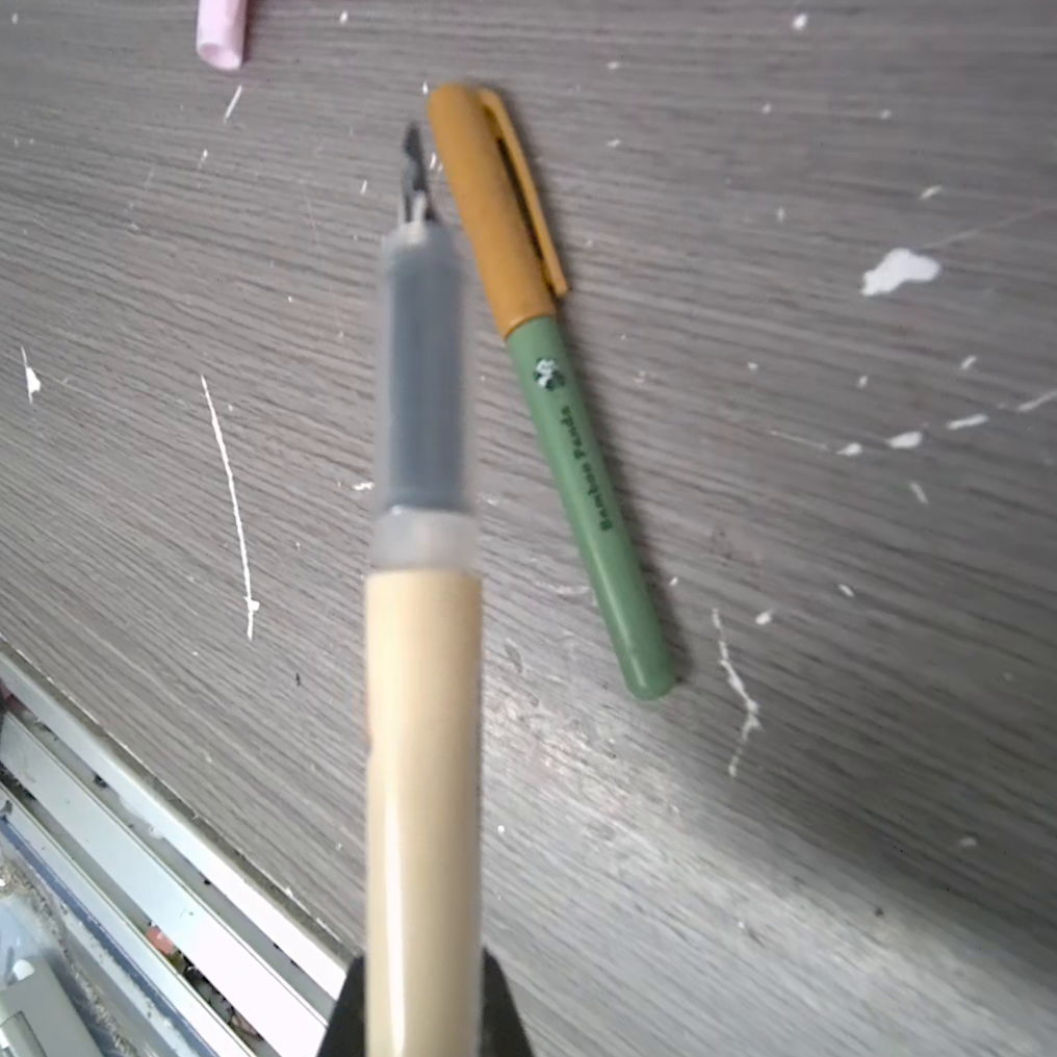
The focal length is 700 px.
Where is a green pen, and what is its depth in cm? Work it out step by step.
Position in the image: (477, 138)
Edge pixels: (458, 85), (661, 695)
Span in the image = √((661 − 458)² + (695 − 85)²) = 643 px
True span ≈ 13.5 cm
Depth = focal length × true span / span in the image = 700 × 13.5 / 643 = 14.7 cm
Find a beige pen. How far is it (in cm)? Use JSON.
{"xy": [420, 1019], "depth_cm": 5.8}
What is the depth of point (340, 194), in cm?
19.0
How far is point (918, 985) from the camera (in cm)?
12.9
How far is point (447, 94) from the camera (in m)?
0.16
